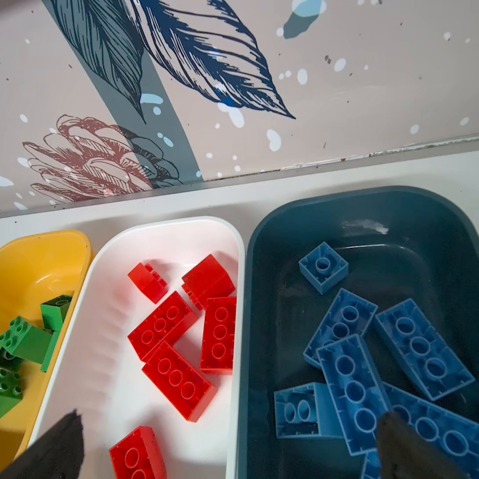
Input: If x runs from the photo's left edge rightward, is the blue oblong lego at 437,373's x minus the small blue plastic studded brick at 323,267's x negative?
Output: No.
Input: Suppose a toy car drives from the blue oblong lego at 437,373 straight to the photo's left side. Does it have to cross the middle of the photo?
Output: Yes.
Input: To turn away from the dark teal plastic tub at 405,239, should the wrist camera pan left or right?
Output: Left.
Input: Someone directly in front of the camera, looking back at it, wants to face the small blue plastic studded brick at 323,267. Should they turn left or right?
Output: Left.
